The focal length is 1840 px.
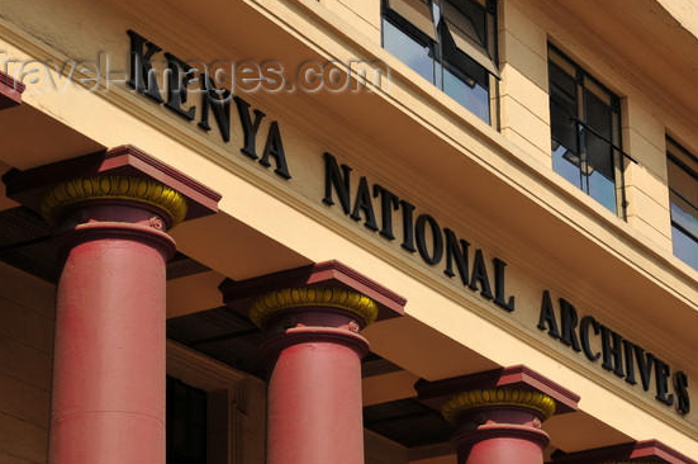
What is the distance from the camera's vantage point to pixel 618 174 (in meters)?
25.6

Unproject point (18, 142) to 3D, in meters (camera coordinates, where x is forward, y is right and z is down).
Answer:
(16.98, -3.05, -0.83)

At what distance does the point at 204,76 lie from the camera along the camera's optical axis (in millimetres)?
18362

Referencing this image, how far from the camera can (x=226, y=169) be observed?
1837 centimetres

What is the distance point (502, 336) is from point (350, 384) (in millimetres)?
3519

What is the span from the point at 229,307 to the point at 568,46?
269 inches

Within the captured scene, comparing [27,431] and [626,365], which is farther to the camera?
[626,365]

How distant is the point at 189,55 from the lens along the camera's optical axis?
60.0ft

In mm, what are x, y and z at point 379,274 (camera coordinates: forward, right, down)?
(20218, 334, 467)

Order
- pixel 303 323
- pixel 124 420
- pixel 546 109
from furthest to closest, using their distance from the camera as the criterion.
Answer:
pixel 546 109
pixel 303 323
pixel 124 420

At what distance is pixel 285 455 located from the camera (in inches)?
730

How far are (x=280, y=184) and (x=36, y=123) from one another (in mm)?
3192

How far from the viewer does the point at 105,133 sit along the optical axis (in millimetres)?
17062

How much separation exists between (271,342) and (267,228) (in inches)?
52.2

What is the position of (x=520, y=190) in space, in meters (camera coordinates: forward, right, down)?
(21.72, 2.02, -0.49)

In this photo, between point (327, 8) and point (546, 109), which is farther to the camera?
point (546, 109)

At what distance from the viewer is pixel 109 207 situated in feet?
56.0

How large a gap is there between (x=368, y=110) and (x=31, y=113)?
4506 mm

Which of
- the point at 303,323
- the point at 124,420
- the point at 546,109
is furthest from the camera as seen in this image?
the point at 546,109

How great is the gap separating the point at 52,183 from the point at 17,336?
3991 millimetres

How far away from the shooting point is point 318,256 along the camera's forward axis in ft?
63.5

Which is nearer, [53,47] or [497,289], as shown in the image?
[53,47]

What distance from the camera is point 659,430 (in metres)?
24.8
